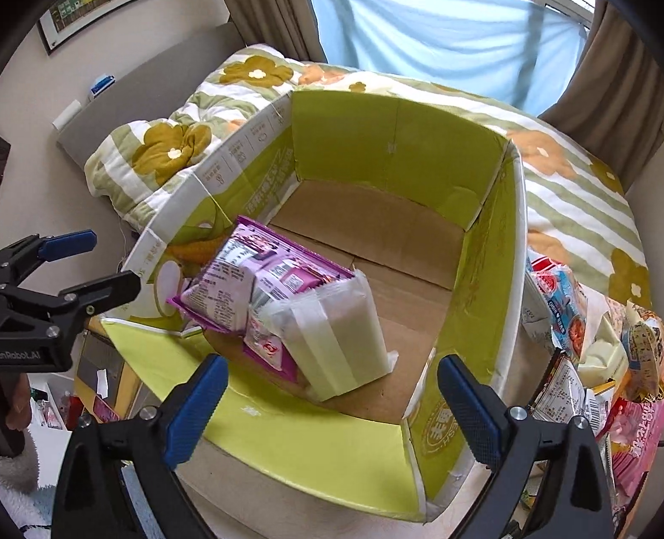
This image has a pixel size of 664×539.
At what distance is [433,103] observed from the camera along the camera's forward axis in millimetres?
746

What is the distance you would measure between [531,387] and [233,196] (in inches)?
13.99

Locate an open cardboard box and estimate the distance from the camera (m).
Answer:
[480, 266], 0.191 m

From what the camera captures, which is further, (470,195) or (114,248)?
(114,248)

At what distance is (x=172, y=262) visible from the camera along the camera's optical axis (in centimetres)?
19.7

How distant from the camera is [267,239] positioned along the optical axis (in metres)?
0.224

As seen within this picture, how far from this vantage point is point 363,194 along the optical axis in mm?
307

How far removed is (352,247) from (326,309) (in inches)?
4.85

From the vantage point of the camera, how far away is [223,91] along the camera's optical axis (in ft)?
2.470

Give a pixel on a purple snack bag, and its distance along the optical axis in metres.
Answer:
(245, 283), 0.179 metres

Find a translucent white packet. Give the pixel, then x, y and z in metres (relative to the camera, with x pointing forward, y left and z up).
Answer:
(334, 331), at (0.165, -0.001, -0.040)

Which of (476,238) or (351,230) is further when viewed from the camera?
(351,230)

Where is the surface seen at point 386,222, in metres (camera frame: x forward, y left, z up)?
(0.286, -0.060, 0.053)

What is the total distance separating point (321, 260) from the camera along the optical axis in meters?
0.226

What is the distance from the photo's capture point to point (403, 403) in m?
0.198

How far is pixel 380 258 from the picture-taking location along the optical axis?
0.874 ft

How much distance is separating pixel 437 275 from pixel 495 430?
0.205 meters

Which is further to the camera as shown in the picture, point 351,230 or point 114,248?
point 114,248

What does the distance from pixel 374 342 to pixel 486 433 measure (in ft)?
0.403

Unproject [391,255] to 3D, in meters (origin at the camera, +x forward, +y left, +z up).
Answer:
(0.267, -0.061, 0.015)
